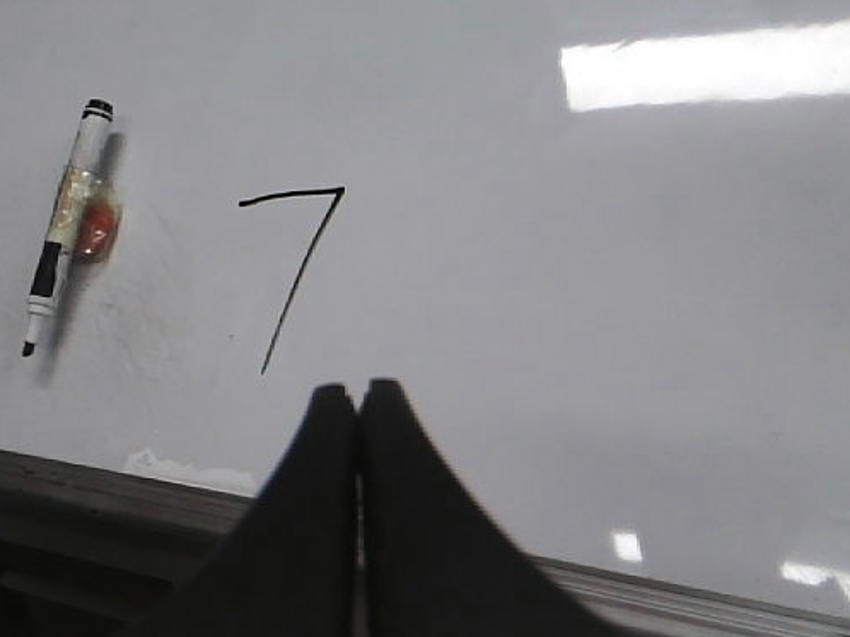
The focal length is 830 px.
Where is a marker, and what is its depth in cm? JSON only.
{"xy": [79, 180], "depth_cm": 43.3}
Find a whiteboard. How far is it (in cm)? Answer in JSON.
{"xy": [628, 308], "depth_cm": 32.8}
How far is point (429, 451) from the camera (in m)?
0.090
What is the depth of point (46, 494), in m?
0.403
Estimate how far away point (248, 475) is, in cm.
36.9
